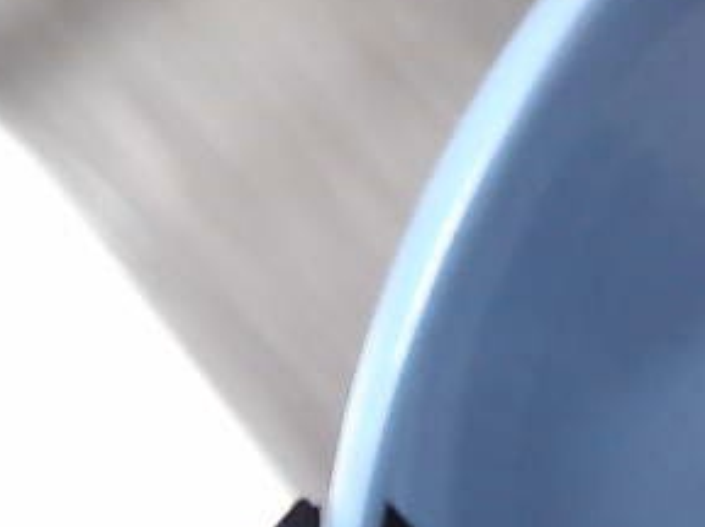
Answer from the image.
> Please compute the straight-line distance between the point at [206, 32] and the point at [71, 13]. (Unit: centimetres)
Approximately 7.9cm
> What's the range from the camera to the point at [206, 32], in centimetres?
Approximately 50.1cm
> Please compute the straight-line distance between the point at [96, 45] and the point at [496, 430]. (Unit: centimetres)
Approximately 42.4cm
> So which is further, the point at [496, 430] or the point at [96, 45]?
The point at [96, 45]
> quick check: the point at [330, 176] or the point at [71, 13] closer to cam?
The point at [330, 176]
